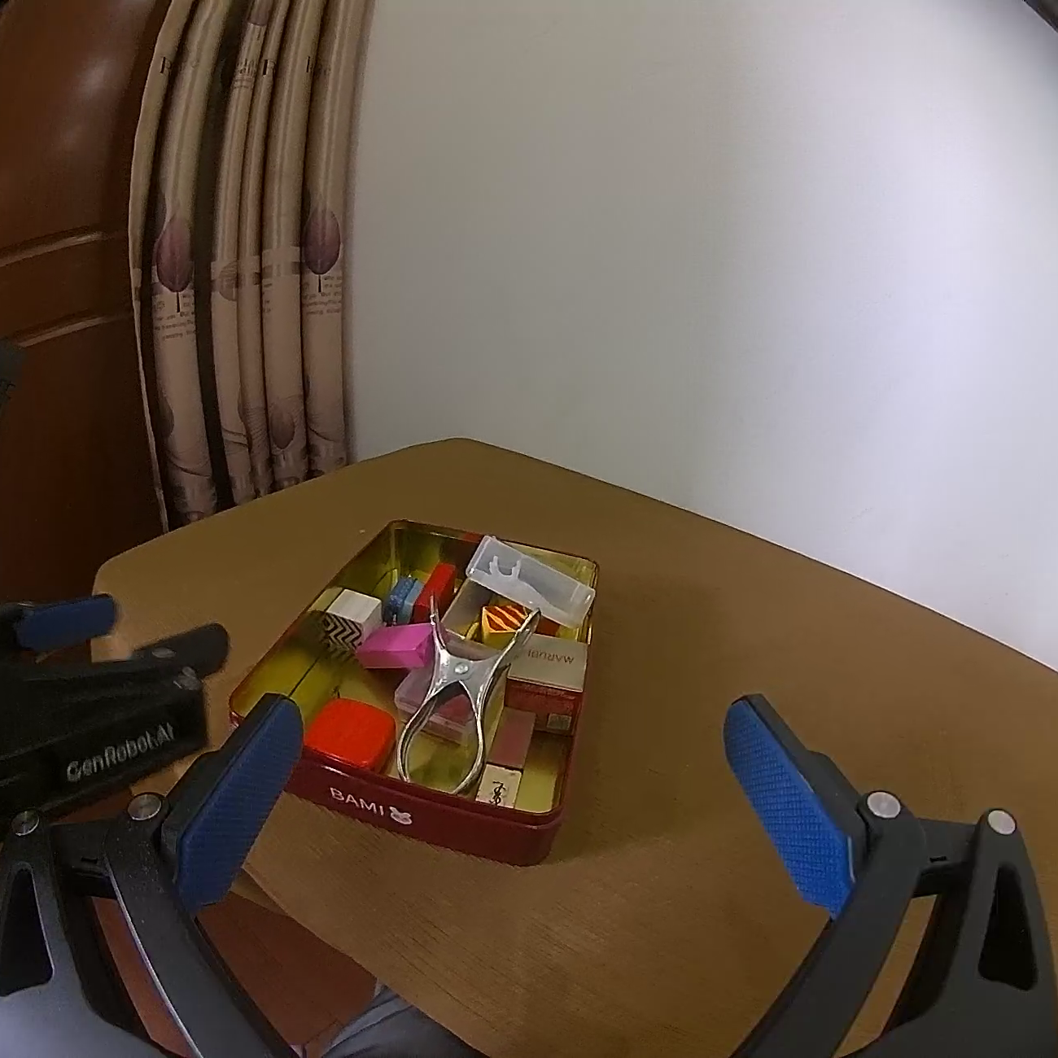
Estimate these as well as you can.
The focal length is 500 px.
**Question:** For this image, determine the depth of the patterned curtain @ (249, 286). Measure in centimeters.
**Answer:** 70.6 centimeters

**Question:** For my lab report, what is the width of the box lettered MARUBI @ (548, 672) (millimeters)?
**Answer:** 43 millimeters

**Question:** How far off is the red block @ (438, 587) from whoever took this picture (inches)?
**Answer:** 14.0 inches

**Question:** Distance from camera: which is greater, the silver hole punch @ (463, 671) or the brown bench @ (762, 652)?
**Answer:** the brown bench

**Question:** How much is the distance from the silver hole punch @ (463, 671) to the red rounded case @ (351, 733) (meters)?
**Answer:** 0.072 meters

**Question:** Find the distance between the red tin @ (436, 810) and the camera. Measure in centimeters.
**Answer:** 21.0 centimeters

